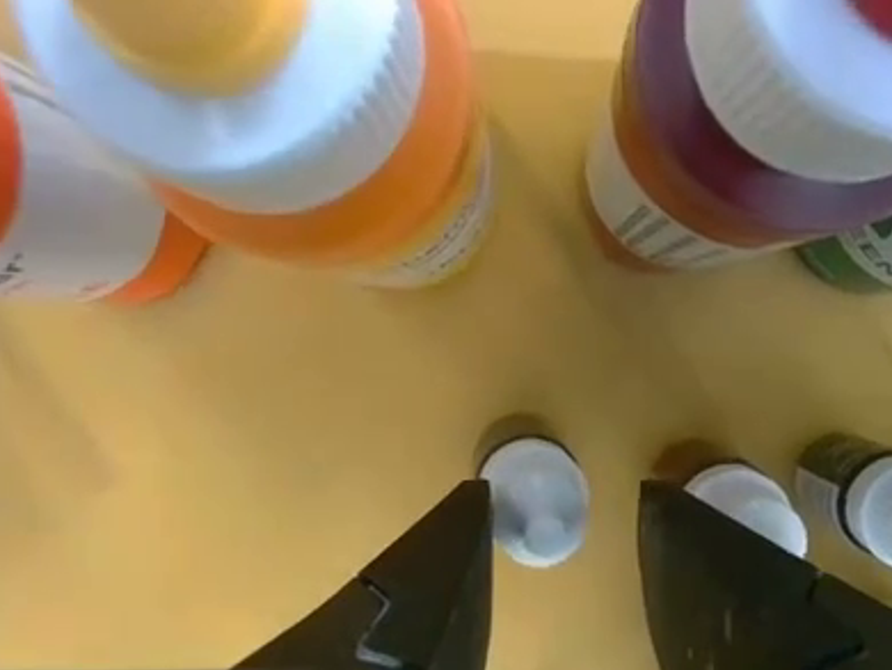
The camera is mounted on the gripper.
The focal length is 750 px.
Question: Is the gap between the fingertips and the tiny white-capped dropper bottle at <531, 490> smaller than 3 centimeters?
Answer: yes

